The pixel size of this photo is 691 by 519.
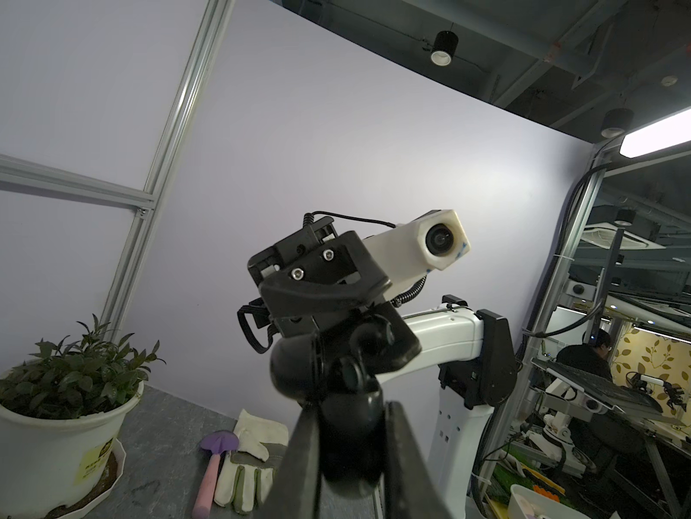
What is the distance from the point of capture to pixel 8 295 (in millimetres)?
479

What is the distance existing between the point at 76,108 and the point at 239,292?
44.8 cm

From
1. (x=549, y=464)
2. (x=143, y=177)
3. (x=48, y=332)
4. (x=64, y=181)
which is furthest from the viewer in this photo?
(x=549, y=464)

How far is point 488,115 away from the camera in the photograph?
758 mm

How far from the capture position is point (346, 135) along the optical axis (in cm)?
74.6

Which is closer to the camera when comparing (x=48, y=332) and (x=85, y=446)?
(x=85, y=446)

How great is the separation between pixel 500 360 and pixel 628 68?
8.561ft

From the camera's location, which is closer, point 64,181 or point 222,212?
point 64,181

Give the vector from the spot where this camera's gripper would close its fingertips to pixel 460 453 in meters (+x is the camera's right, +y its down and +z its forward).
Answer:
(0.151, 0.188, 0.288)

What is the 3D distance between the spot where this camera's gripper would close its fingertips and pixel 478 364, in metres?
0.33

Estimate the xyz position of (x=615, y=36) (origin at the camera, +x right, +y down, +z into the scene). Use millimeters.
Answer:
(1763, -1366, 1886)

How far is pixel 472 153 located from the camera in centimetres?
76.0

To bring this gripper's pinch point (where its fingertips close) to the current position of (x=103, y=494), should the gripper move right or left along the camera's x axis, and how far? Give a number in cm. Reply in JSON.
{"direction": "left", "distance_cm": 34.5}

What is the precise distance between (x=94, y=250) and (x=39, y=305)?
0.13 m

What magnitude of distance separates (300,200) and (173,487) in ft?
1.92

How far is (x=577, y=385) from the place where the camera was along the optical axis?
643 mm

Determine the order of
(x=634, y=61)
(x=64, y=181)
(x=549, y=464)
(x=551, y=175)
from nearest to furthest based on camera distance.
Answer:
(x=64, y=181) < (x=551, y=175) < (x=549, y=464) < (x=634, y=61)

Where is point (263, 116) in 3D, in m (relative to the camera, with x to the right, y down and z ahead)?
(-0.210, -0.340, 0.736)

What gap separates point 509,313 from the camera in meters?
0.78

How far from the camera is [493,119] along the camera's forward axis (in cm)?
75.9

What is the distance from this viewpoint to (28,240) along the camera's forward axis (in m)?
0.48

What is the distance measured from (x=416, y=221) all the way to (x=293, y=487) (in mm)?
147

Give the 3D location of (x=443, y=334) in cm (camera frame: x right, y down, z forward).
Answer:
(11.3, 8.0, 33.5)

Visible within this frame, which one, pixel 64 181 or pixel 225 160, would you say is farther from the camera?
pixel 225 160

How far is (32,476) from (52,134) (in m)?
0.45

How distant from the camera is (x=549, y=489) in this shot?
843mm

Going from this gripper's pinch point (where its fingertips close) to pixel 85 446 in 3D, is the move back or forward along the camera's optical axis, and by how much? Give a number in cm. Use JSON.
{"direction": "forward", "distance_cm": 28.4}
